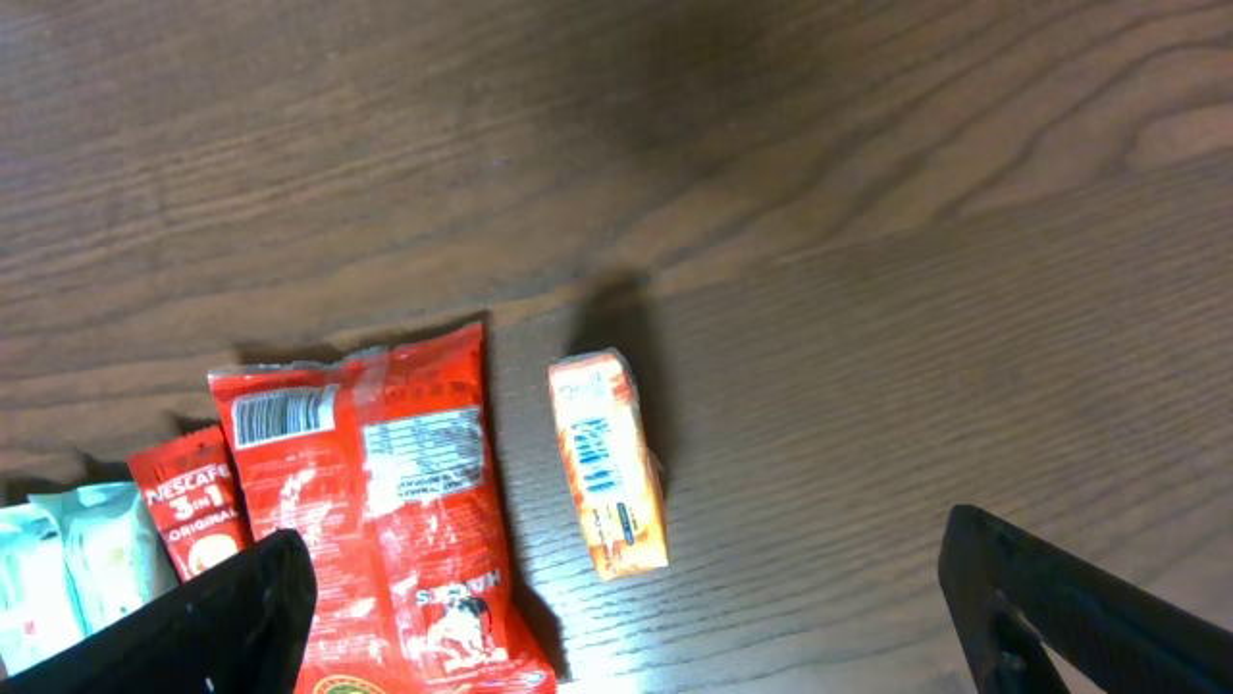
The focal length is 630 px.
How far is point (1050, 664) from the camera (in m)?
0.081
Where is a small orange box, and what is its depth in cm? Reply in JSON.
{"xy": [609, 469], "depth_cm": 20.8}
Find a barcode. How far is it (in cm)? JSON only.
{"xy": [276, 415], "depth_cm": 23.8}
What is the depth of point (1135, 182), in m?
0.249
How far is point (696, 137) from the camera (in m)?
0.255
